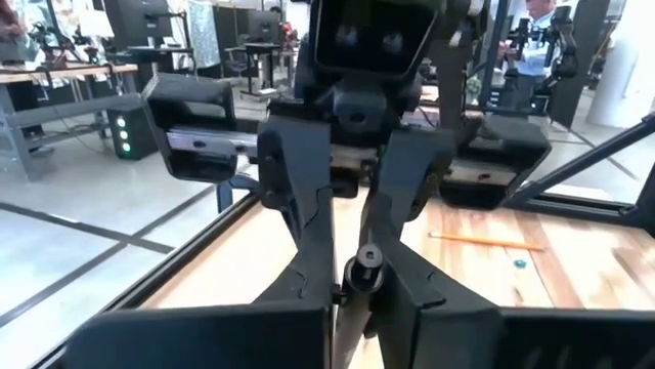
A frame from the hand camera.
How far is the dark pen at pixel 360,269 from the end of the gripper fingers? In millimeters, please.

33 mm.

